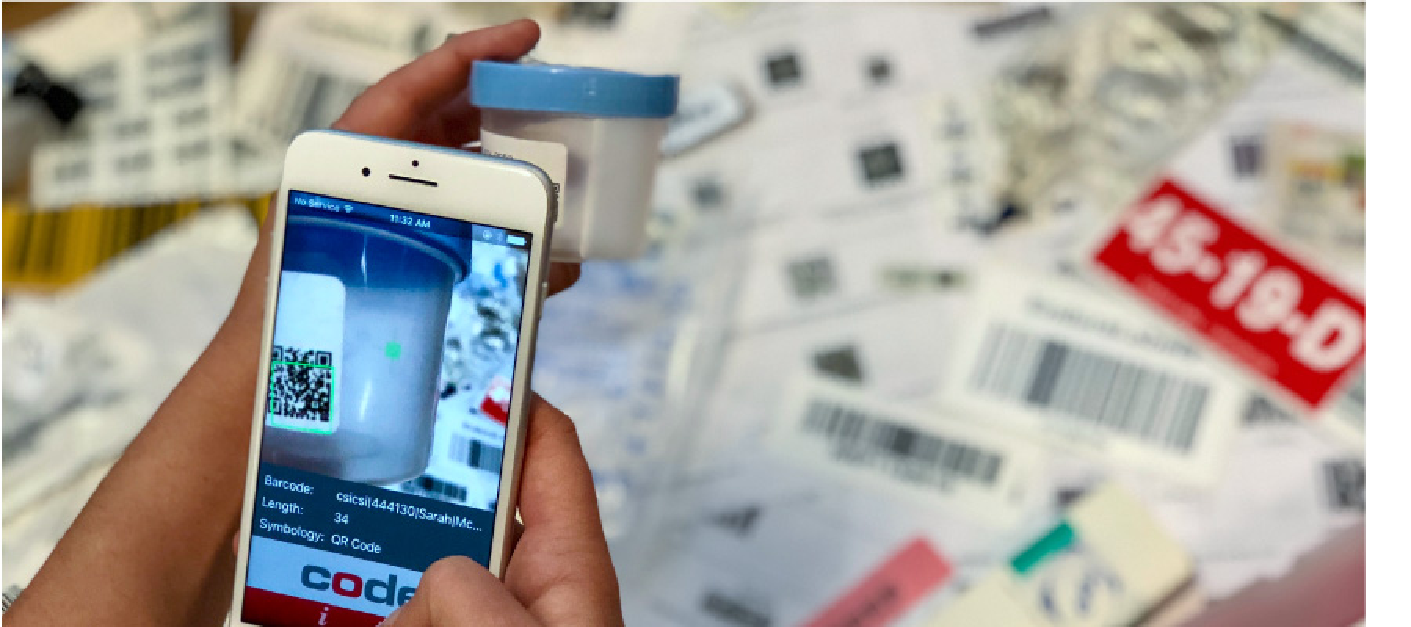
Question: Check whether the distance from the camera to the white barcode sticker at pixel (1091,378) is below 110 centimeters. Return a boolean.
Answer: True

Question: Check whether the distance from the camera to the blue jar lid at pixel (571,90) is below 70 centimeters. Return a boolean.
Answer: True

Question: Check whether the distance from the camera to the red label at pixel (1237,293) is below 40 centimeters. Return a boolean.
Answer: False

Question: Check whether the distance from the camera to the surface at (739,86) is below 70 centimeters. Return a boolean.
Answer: True

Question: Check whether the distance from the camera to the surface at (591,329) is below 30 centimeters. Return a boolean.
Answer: False

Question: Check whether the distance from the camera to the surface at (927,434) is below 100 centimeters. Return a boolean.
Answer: True

